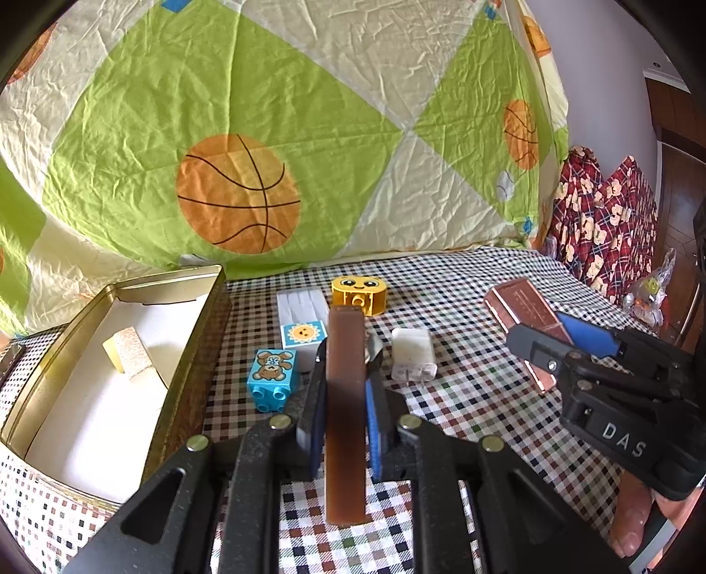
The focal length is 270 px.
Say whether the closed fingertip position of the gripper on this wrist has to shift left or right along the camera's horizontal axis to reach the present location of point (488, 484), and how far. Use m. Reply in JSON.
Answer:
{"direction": "right", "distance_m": 0.037}

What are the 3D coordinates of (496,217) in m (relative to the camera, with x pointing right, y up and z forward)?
(0.300, 0.167, 0.455)

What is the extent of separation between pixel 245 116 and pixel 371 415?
32.3 cm

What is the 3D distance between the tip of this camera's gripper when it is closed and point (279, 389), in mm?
65

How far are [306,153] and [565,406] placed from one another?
1.121 feet

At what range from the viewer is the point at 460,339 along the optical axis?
0.256 meters

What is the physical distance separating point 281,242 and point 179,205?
14.3 cm

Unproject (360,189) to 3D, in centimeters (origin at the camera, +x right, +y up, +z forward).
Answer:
(2.1, 15.2, 34.3)

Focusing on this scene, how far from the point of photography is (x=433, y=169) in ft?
1.204

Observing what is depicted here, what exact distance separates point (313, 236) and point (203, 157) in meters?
0.179

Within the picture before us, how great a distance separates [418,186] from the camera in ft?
1.225

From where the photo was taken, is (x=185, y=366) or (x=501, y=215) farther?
(x=501, y=215)

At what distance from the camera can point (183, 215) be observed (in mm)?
269

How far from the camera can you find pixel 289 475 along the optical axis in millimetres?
66

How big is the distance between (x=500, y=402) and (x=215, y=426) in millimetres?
225

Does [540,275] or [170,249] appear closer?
[170,249]

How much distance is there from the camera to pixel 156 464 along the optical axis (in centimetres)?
9.3

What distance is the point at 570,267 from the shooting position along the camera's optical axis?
51.8 centimetres

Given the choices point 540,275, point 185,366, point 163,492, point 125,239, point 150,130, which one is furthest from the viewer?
point 540,275

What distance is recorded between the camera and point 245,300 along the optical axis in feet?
1.062

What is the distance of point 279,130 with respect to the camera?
268 mm

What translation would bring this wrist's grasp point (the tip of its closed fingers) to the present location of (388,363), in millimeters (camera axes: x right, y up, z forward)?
(39, -19, 101)

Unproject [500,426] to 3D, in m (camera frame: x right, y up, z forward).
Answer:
(0.118, -0.095, 0.164)

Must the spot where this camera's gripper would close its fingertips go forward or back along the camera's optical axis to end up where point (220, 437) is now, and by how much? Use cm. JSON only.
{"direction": "forward", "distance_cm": 3.0}

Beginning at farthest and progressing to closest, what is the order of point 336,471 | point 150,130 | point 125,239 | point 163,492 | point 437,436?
point 125,239, point 150,130, point 336,471, point 437,436, point 163,492

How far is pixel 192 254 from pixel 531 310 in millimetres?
360

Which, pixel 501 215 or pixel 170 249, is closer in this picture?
pixel 170 249
